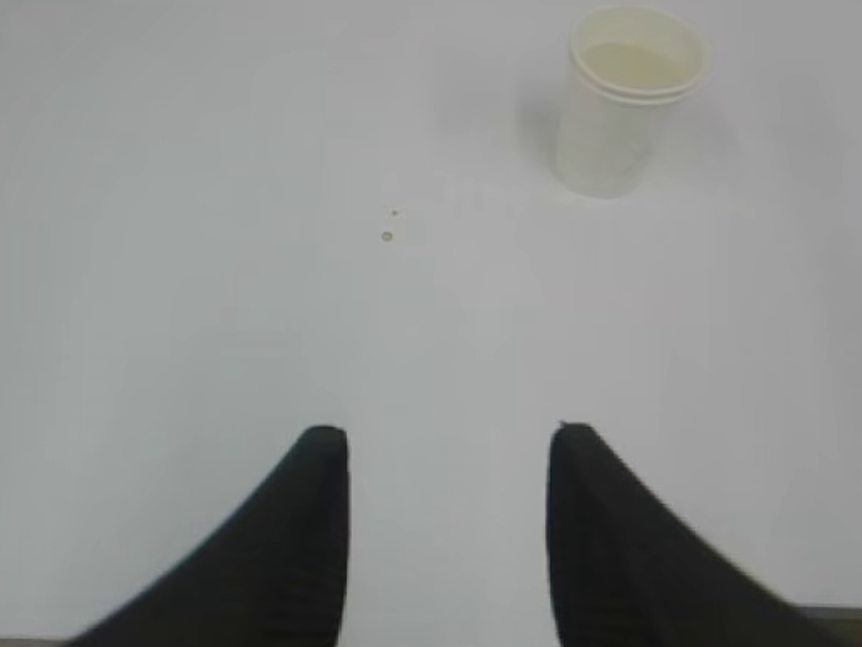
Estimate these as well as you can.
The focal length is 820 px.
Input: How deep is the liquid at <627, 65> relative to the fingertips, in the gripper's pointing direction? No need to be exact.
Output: 0.37 metres
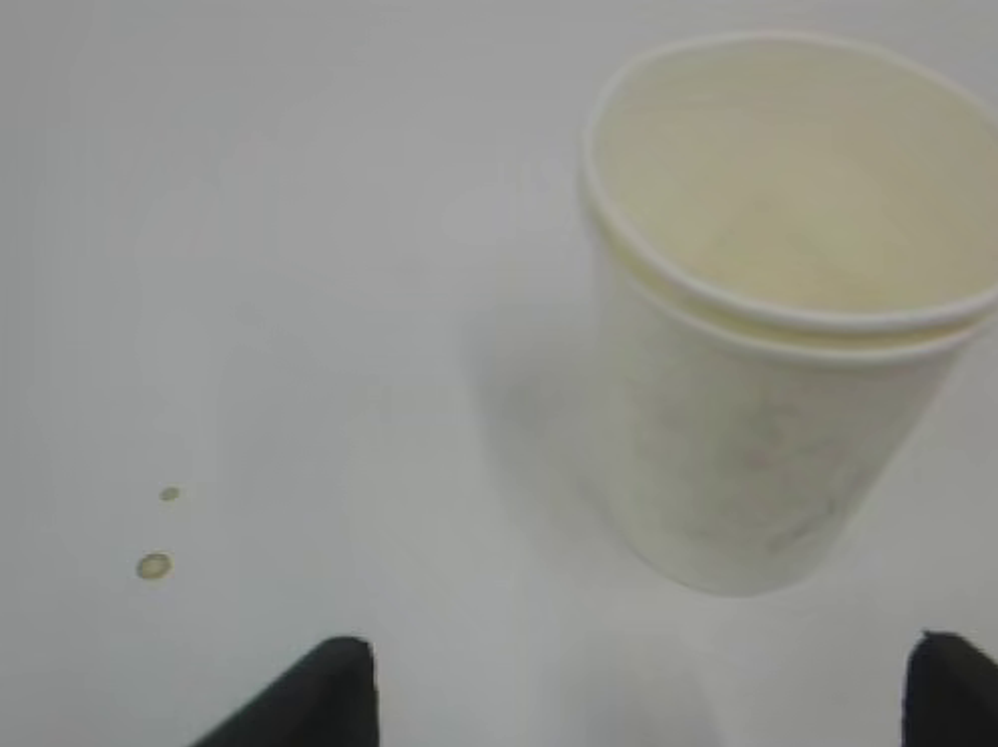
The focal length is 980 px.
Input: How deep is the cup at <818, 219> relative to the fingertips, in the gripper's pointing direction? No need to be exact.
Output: 0.10 metres
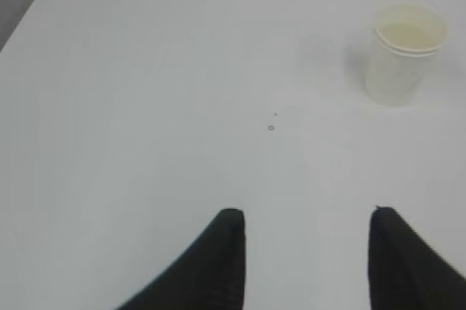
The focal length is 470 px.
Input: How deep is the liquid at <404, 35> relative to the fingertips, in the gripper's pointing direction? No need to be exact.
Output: 0.37 metres
